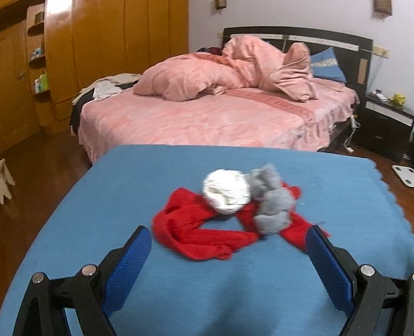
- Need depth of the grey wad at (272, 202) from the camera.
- 20.6 centimeters.
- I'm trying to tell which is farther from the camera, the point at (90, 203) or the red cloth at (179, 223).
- Looks like the point at (90, 203).
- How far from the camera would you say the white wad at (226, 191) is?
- The depth is 22.7 centimeters.
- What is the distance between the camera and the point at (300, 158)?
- It's 36.3 centimeters away.
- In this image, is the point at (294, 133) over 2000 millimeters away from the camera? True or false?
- false
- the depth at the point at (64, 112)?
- The camera is 222.6 centimeters from the point at (64, 112).
